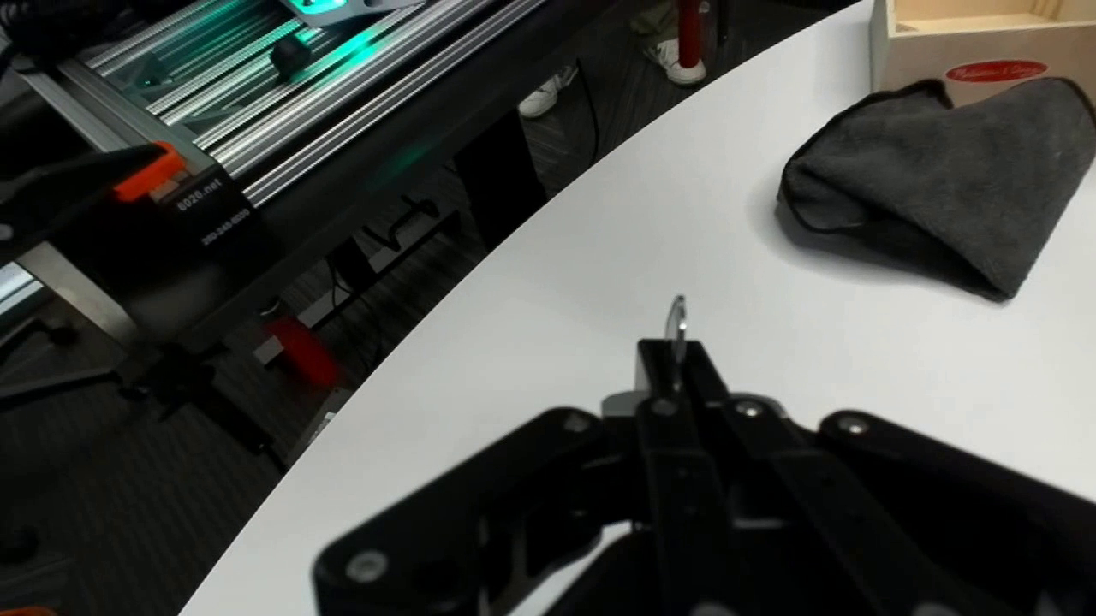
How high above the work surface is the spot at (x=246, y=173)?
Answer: It's 115 mm up.
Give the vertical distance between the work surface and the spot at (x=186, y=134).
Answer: Its height is 129 mm.
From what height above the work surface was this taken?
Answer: It's 301 mm up.
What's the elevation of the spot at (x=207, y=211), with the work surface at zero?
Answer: It's 112 mm up.
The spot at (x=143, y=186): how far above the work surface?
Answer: It's 133 mm up.
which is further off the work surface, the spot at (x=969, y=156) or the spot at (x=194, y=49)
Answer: It's the spot at (x=194, y=49).
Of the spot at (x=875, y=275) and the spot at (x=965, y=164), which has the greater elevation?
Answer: The spot at (x=965, y=164) is higher.
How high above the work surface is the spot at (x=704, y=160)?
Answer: Its height is 0 mm.
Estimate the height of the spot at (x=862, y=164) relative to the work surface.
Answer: It's 42 mm up.
